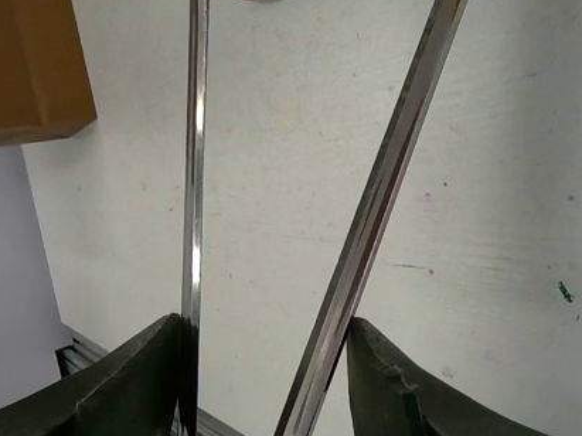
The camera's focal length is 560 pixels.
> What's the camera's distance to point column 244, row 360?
~16.1 inches
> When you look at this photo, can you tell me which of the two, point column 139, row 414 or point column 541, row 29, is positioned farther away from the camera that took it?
Point column 541, row 29
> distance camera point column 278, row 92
~12.4 inches
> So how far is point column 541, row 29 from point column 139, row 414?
~7.0 inches
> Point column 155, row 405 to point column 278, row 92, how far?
~9.1 inches
